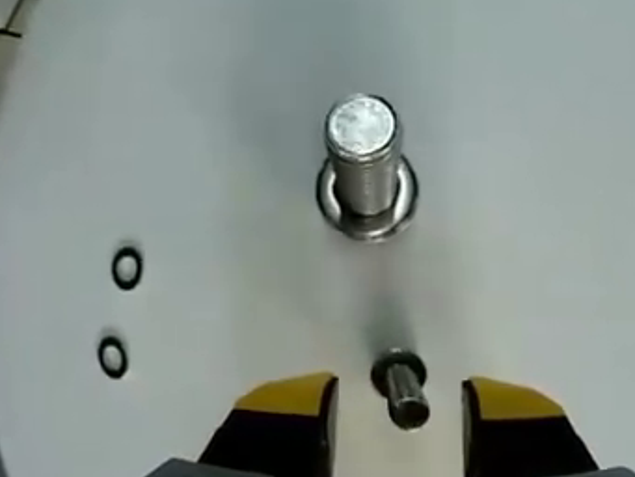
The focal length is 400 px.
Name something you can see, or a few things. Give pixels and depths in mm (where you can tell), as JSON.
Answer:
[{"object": "large silver steel bolt", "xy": [365, 170], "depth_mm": 96}, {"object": "small grey bolt", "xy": [401, 390]}]

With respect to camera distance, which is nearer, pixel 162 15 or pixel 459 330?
pixel 459 330

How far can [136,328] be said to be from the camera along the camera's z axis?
162 mm

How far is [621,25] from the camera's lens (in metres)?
0.152

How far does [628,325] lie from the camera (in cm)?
12.8

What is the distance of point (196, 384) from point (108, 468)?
0.077 meters

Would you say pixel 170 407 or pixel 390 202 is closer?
pixel 390 202

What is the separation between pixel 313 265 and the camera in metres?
0.155

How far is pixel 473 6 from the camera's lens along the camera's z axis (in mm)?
166

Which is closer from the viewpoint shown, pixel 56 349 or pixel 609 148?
pixel 609 148

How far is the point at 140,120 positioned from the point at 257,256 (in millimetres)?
97

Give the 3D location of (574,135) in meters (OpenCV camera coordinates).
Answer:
(0.115, -0.046, 0.147)

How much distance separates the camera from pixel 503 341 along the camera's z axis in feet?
0.451

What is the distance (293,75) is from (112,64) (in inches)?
4.56

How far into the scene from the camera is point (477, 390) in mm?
92

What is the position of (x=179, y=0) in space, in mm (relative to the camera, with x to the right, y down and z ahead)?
(-88, -137, 195)

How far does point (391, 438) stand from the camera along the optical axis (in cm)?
13.8

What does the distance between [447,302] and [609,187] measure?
9.2 cm
